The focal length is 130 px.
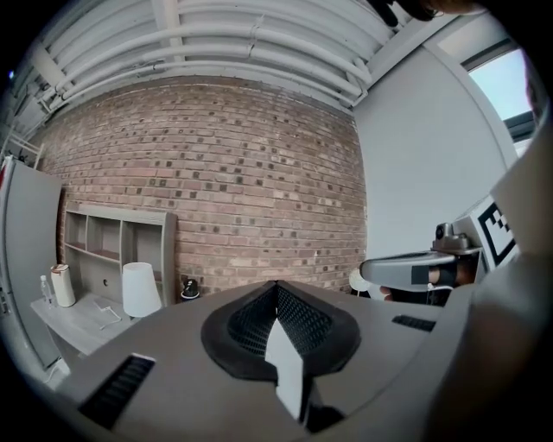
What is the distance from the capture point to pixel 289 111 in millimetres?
849

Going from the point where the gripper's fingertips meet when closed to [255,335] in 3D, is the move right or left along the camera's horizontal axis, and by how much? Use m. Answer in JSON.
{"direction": "left", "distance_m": 0.021}

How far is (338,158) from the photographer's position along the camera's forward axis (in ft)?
3.094

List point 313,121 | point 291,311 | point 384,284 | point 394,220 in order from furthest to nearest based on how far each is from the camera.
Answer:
1. point 313,121
2. point 394,220
3. point 384,284
4. point 291,311

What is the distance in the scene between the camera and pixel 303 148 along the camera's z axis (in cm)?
85.3

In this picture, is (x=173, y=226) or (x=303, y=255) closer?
(x=173, y=226)

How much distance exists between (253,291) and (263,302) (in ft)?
0.034

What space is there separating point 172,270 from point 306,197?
0.885 meters

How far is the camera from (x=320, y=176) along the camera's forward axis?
876mm

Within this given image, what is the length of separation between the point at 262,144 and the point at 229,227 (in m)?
0.557

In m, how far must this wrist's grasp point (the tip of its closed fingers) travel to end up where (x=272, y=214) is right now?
0.653

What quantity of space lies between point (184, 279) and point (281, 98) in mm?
1447

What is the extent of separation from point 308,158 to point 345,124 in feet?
2.283

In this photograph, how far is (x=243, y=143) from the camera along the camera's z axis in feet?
2.397

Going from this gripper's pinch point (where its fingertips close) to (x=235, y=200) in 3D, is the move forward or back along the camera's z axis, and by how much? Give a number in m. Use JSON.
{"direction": "forward", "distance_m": 0.591}

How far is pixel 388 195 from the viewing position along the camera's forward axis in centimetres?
83.6

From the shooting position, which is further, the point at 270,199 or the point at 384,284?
the point at 270,199

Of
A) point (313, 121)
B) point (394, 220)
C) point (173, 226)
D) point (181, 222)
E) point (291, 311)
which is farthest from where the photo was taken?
point (313, 121)

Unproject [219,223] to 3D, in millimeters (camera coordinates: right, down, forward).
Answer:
(-298, 17, 670)

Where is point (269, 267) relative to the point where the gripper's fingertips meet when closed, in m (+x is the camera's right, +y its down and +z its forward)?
(-0.044, 0.221, 0.622)

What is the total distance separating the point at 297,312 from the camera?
0.074 m

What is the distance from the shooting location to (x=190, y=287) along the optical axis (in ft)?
1.664

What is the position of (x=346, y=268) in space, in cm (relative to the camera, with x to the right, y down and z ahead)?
(55.0, 37.1, 90.0)

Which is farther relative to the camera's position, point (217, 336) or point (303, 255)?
point (303, 255)

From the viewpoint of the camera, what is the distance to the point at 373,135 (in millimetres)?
916

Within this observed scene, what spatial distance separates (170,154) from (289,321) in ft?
3.074

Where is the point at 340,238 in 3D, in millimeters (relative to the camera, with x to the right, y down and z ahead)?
(480, 137, 895)
